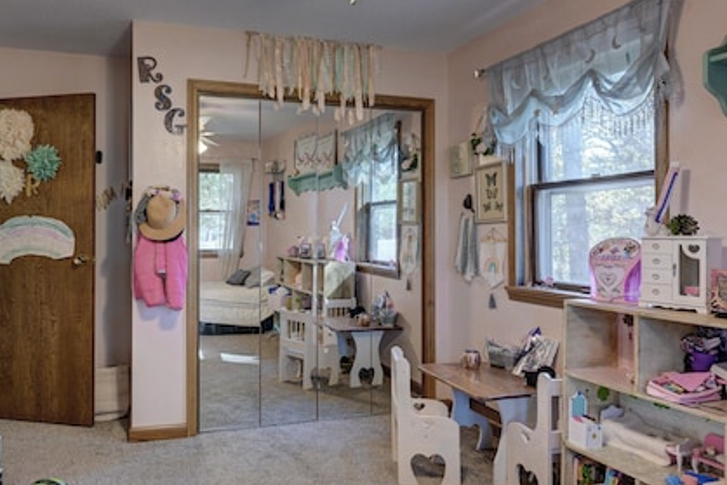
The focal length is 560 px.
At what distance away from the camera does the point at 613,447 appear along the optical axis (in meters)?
2.39

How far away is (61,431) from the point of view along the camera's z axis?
10.3ft

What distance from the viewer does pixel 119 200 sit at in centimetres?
364

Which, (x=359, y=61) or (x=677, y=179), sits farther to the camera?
(x=359, y=61)

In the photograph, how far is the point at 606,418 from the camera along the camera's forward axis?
2.46 metres

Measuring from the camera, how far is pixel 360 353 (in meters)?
3.74

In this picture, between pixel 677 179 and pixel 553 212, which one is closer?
pixel 677 179

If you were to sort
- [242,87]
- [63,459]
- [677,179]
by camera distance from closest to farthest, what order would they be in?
[677,179]
[63,459]
[242,87]

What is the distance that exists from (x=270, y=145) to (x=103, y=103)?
1265 millimetres

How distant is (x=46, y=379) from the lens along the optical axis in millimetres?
3250

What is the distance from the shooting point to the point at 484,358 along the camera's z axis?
348 centimetres

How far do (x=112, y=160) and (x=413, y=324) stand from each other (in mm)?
2334

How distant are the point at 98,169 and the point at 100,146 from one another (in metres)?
0.16

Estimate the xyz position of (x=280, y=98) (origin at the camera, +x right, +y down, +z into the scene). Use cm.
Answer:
(-51, -88, 331)

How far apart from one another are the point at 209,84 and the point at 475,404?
7.98ft

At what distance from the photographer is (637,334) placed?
2.20 metres

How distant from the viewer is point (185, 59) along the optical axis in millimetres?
3129

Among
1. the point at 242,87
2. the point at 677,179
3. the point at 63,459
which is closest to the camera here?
the point at 677,179

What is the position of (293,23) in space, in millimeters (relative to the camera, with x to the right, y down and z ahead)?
(-413, -1265, 3140)

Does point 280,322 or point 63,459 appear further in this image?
point 280,322

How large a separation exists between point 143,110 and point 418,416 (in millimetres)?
2214

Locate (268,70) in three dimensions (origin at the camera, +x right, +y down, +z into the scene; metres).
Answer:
(-0.58, -1.04, 3.29)

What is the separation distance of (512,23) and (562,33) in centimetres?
44
